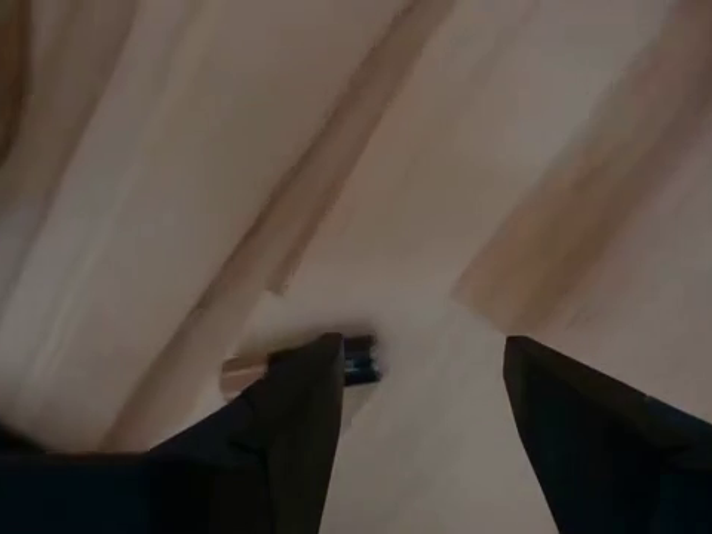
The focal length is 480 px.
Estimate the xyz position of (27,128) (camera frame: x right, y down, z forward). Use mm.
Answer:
(-96, -41, 144)

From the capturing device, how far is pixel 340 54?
0.416ft

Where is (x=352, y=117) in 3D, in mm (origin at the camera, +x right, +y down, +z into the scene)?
(-1, -41, 131)

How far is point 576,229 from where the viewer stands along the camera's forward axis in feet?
0.43

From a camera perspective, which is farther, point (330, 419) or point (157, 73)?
point (157, 73)

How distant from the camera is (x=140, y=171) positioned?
14.4 centimetres

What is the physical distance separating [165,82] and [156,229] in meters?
0.04

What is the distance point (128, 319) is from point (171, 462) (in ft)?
0.45

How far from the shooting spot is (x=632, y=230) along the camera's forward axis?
13.0 cm

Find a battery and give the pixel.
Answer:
(350,361)

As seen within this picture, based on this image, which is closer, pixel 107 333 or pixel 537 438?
pixel 537 438

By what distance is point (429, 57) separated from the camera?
12.4 cm

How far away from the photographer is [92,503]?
3.6 cm

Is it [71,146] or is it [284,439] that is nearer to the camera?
[284,439]

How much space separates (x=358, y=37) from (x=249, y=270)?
7.3 centimetres

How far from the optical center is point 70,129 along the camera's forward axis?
0.14 meters

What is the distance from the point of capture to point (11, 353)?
0.17 m

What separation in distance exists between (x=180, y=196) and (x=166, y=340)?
0.161ft
